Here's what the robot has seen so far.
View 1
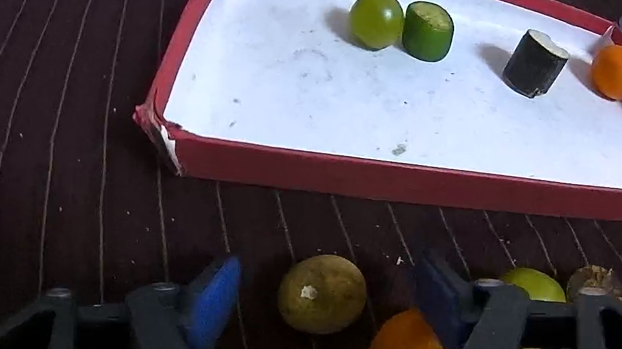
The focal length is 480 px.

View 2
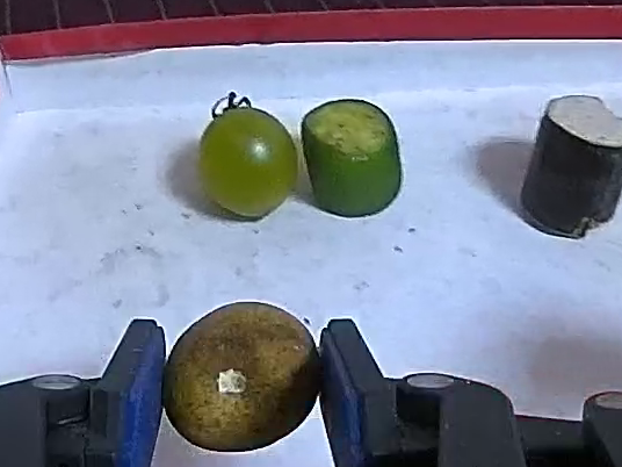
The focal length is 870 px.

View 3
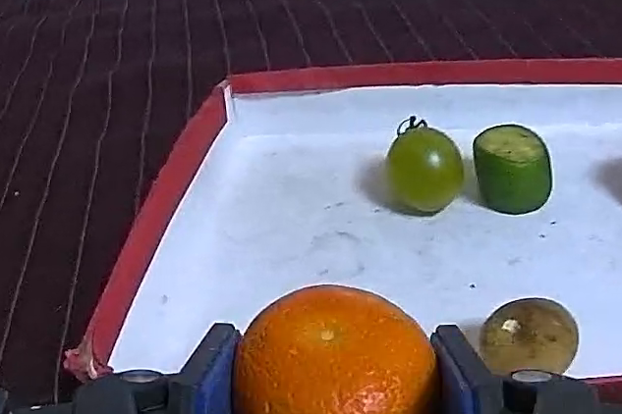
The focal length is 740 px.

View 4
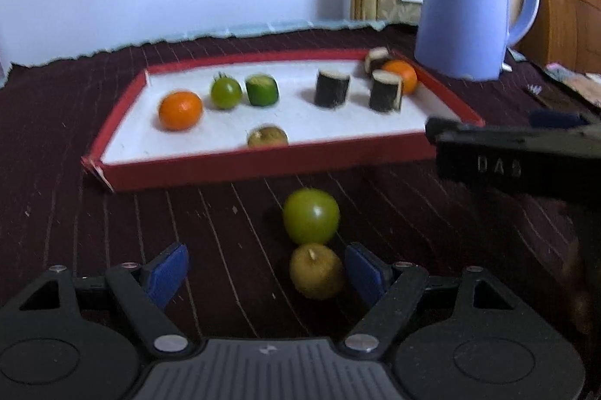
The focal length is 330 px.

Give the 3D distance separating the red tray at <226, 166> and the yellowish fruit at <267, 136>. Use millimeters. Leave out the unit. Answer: 39
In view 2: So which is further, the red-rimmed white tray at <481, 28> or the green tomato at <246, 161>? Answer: red-rimmed white tray
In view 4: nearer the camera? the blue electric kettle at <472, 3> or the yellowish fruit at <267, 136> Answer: yellowish fruit
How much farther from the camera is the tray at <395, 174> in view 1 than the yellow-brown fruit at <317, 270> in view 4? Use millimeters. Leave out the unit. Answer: 35
